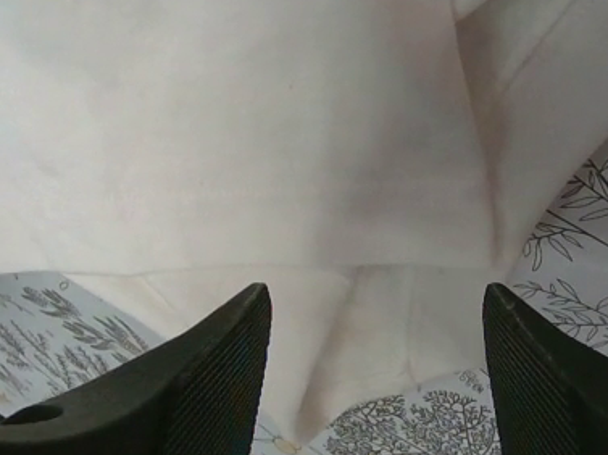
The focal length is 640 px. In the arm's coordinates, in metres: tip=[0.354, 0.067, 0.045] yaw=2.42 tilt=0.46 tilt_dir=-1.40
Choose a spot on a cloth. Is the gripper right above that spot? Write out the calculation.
Cloth: at (562, 54)
Where the gripper would land: (417, 226)
Gap right in the picture ≈ 0.030 m
Gap up in the picture ≈ 0.052 m
Picture right, in the arm's axes = (cos(yaw), sin(yaw)) = (cos(2.42), sin(2.42)) = (-0.751, 0.661)
Picture up, in the arm's axes = (-sin(yaw), cos(yaw)) = (-0.661, -0.751)
Move = gap right × picture right + gap up × picture up = 0.030 × (-0.751, 0.661) + 0.052 × (-0.661, -0.751) = (-0.057, -0.019) m
Goal = tip + move = (0.354, 0.067) + (-0.057, -0.019) = (0.297, 0.048) m
Distance to move = √((-0.057)² + (-0.019)²) = 0.060 m
Lined up (within 0.02 m)? 0.060 ≥ 0.02, so no
